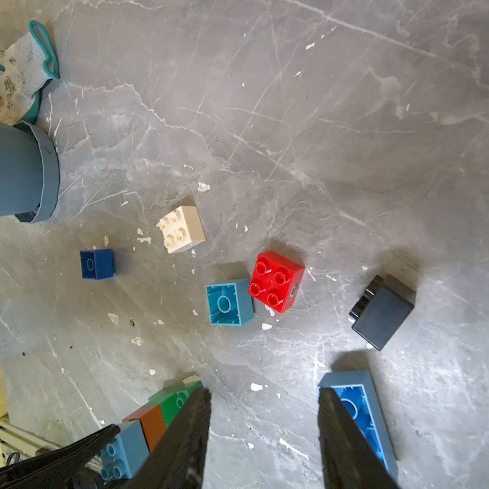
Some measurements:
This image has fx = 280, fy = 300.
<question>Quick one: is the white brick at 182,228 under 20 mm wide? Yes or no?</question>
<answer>no</answer>
